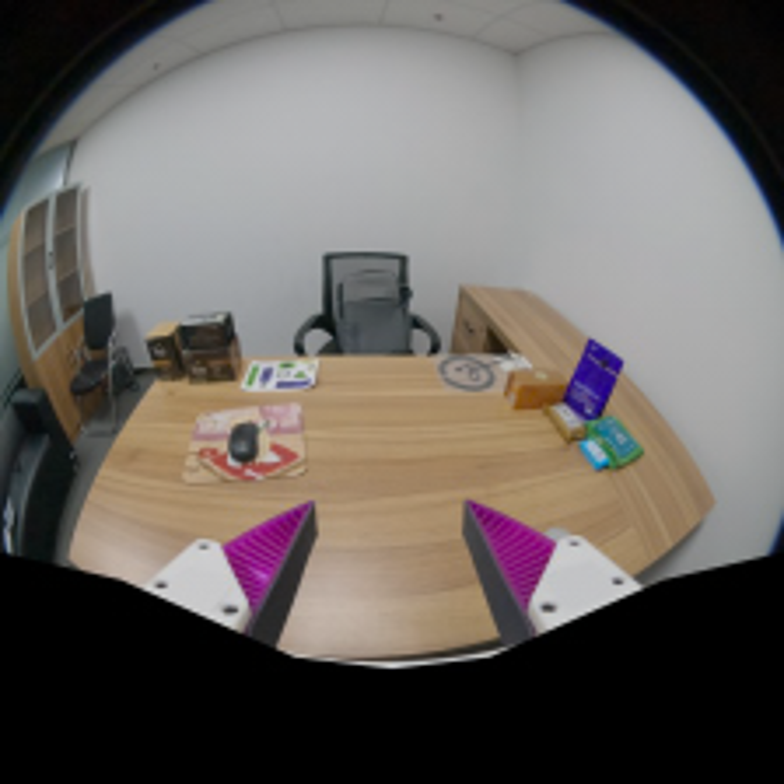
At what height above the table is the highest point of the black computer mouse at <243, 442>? Its top is 38 mm up.
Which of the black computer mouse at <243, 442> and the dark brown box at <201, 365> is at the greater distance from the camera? the dark brown box
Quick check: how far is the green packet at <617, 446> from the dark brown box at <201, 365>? I get 1059 mm.
